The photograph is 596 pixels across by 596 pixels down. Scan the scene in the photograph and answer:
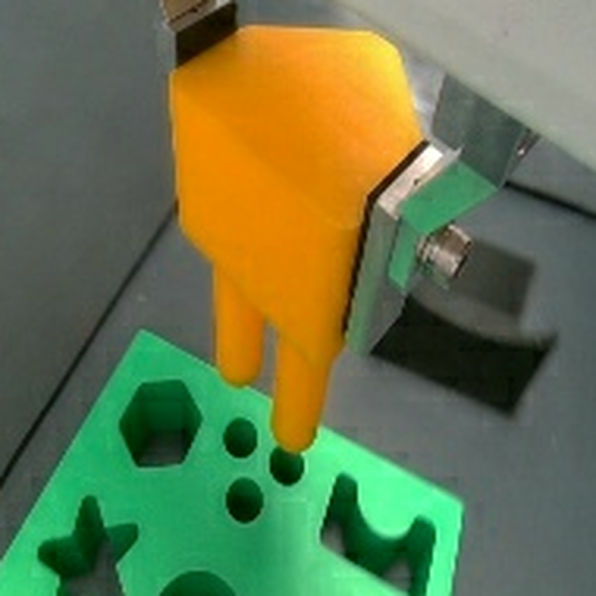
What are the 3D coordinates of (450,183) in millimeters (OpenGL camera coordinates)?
(30, 17, -101)

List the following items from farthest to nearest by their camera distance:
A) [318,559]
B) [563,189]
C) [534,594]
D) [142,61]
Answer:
[563,189] → [142,61] → [534,594] → [318,559]

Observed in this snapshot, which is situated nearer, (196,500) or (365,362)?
(196,500)

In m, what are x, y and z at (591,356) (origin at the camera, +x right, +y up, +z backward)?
(0.249, -0.038, -0.442)

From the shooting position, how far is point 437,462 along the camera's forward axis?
372 mm

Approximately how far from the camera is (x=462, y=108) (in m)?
0.095

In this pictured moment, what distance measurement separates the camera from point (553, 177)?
555mm

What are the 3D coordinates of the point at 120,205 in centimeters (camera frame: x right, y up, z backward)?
(-15.7, 6.2, -42.4)

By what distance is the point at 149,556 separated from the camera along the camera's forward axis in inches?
10.30

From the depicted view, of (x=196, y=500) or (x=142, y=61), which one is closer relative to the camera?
(x=196, y=500)

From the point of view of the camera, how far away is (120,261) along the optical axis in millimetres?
419

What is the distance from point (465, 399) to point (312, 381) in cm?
27.1

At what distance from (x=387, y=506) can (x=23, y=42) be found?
1.221 ft

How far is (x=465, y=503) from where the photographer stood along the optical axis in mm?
357

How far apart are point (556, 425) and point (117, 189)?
1.280ft

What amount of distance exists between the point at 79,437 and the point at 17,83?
0.220m

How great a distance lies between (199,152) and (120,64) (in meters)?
0.361

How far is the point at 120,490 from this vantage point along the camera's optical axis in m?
0.279

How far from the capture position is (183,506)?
0.279 m

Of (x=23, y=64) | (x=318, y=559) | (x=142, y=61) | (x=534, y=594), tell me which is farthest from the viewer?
(x=142, y=61)

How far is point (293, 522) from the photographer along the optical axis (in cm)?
28.2

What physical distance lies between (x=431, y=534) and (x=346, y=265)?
22.4 cm

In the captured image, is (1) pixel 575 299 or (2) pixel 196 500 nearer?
(2) pixel 196 500
